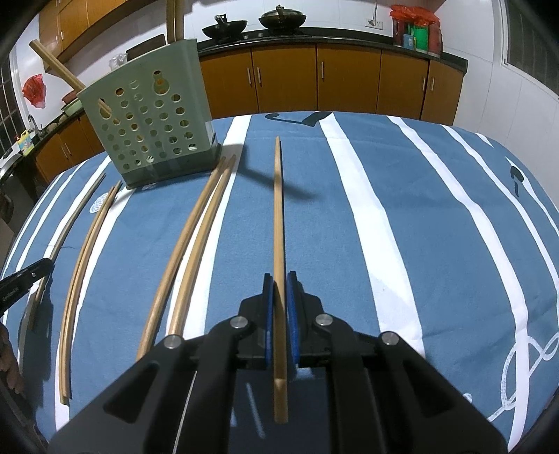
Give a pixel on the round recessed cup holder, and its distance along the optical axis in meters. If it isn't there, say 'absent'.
absent
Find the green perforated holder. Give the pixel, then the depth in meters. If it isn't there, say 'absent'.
153,129, 0.175 m
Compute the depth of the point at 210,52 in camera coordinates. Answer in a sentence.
Relative to the camera, the point at 210,52 sits at a depth of 0.919 m.
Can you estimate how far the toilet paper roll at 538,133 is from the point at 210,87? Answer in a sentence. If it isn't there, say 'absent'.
absent
